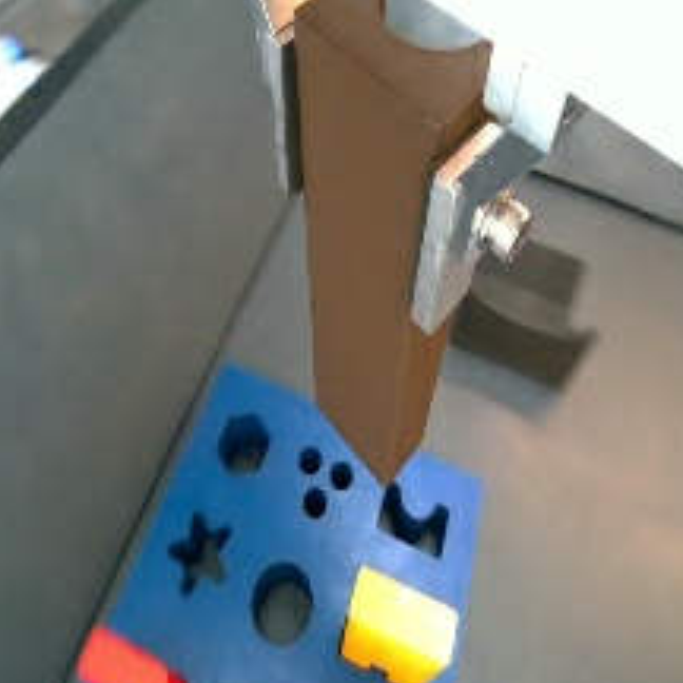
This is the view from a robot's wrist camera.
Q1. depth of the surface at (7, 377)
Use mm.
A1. Estimated at 350 mm.

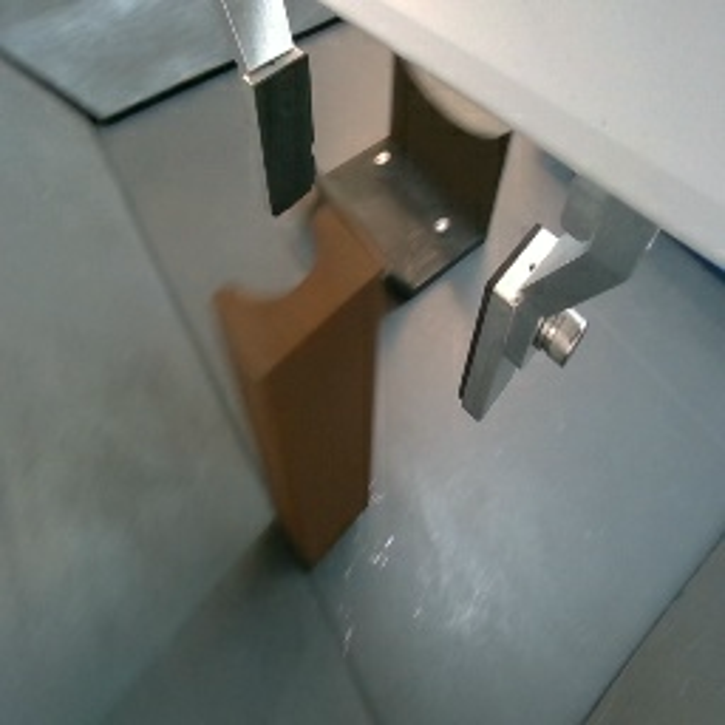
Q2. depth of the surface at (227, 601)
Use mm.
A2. Estimated at 196 mm.

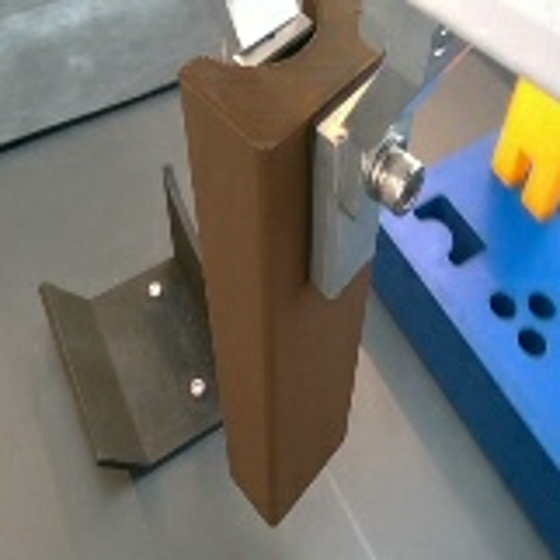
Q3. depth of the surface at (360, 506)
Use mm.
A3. Estimated at 340 mm.

